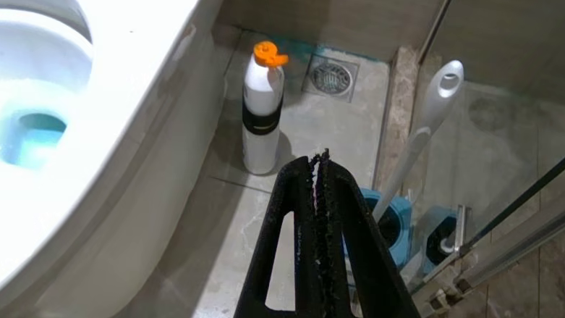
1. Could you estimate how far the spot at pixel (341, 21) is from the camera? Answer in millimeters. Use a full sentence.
The spot at pixel (341, 21) appears at a camera distance of 949 millimeters.
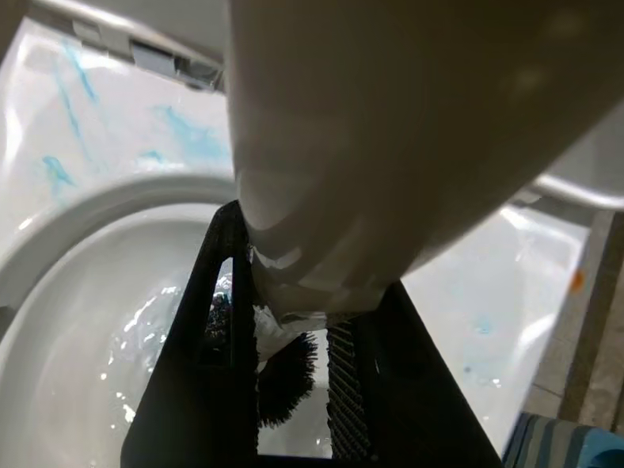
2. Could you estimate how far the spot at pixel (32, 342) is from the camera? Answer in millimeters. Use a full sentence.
The spot at pixel (32, 342) appears at a camera distance of 363 millimeters.
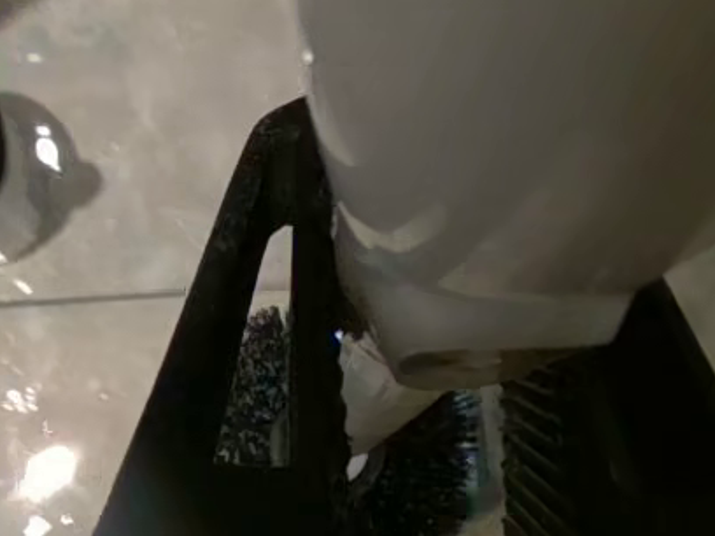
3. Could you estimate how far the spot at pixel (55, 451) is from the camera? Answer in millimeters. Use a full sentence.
The spot at pixel (55, 451) appears at a camera distance of 673 millimeters.
